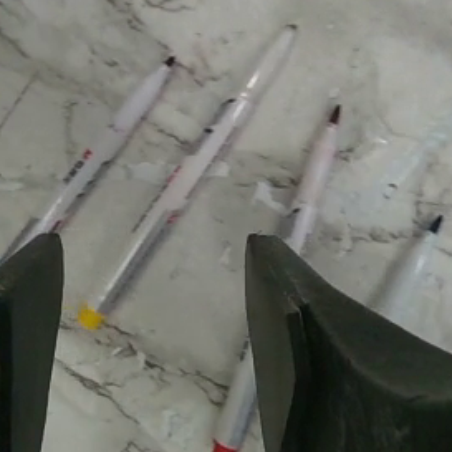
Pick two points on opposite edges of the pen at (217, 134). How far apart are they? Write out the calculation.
Physical span ≈ 13.0 cm
Edge pixels: (83, 325), (293, 27)
Span in the image = sqrt((293 - 83)^2 + (325 - 27)^2) = 365 px
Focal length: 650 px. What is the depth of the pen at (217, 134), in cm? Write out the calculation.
Distance from the camera = focal length * physical span / span in the image = 650 * 13.0 / 365 = 23.2 cm
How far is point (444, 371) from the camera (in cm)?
7.2
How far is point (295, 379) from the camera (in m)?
0.090
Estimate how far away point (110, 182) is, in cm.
23.9
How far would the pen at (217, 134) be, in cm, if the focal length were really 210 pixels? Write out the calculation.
Distance from the camera = focal length * physical span / span in the image = 210 * 13.0 / 365 = 7.5 cm
